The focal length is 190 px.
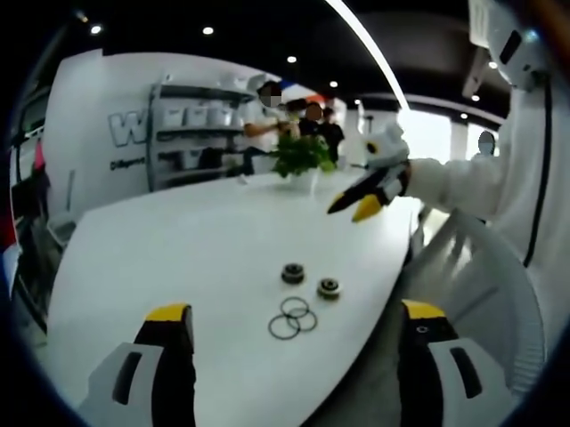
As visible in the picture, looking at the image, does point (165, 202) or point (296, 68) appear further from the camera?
point (296, 68)

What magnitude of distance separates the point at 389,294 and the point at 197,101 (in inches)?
115.11

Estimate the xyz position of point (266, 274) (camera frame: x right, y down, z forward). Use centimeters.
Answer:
(-4.7, 10.8, 34.9)

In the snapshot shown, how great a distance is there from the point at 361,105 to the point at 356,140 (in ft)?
10.07

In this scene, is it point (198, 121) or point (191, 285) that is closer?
point (191, 285)

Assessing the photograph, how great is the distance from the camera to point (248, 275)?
0.34 m

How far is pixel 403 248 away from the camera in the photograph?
1.487 feet

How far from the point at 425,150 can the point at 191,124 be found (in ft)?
16.41

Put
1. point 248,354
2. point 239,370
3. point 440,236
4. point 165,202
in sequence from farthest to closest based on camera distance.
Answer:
point 165,202
point 440,236
point 248,354
point 239,370

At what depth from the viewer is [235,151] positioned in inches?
110.65

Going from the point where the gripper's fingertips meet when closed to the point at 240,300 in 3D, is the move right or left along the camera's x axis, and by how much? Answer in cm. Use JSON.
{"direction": "left", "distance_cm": 8.7}

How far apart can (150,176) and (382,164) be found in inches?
105.36

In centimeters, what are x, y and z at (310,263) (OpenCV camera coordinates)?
(4.0, 9.6, 38.9)

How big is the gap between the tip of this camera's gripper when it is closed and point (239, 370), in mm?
147

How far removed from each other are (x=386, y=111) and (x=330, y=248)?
5437mm

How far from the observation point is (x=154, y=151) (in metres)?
1.56

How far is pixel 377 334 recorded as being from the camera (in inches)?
8.73

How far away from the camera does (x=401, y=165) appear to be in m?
0.28

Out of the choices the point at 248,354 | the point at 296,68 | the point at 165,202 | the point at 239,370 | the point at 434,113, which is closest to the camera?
the point at 239,370

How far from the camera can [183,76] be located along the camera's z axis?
1.79 metres

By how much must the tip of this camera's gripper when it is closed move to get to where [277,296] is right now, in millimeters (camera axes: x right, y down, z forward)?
(-26, 72, 179)

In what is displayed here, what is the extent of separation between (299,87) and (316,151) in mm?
3511

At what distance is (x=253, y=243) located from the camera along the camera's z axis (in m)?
0.46

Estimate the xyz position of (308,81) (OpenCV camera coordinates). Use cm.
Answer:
(37.2, -292.5, 327.1)

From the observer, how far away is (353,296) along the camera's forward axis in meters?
0.30

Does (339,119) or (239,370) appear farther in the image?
(339,119)

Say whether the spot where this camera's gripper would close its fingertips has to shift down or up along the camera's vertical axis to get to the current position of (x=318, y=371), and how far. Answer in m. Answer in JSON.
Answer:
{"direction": "down", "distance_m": 0.125}
